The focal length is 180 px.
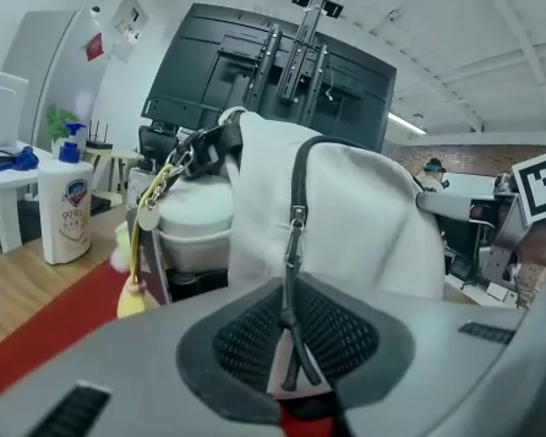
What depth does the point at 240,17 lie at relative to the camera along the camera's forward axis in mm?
592

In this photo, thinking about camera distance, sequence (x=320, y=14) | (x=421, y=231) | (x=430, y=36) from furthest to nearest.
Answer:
1. (x=430, y=36)
2. (x=320, y=14)
3. (x=421, y=231)

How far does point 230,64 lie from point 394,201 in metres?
0.902

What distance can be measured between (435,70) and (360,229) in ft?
11.256

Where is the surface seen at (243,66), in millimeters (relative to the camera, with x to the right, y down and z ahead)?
(-152, -672, 655)

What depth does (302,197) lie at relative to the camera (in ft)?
0.478

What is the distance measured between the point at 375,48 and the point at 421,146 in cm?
347.7

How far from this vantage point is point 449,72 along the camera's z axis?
1.435 metres

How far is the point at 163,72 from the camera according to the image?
2.162ft

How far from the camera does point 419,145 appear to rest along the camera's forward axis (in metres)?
3.800

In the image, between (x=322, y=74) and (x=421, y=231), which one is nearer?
(x=421, y=231)

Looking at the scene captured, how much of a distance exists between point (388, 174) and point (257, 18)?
1.053 meters

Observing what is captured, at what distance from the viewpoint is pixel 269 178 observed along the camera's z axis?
15.2 cm

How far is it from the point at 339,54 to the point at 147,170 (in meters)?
0.985

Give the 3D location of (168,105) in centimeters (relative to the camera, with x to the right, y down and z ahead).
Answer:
(-49.5, -49.2, 69.2)

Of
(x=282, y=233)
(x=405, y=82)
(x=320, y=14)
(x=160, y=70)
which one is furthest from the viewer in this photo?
(x=405, y=82)

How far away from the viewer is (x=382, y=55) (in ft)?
5.276

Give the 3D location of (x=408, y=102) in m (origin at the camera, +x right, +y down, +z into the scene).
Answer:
(2.798, -2.315, 2.725)

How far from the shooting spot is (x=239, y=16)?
59.0cm

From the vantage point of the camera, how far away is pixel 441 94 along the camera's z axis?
1829 millimetres

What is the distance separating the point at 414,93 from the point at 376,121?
3.172m

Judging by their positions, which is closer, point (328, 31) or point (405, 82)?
point (328, 31)
